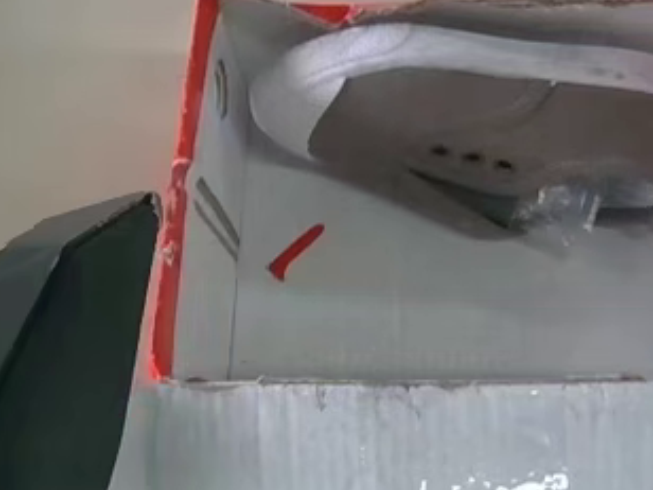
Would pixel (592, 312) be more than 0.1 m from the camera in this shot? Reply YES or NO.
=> YES
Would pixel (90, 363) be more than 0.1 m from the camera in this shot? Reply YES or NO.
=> NO
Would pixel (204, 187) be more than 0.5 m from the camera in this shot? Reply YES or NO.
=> NO
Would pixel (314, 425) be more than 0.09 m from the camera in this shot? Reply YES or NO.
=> YES
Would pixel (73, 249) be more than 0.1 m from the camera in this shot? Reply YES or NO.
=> NO
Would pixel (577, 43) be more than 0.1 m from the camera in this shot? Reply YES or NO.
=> YES
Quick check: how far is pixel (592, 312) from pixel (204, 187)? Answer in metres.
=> 0.141
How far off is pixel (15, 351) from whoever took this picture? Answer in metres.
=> 0.068
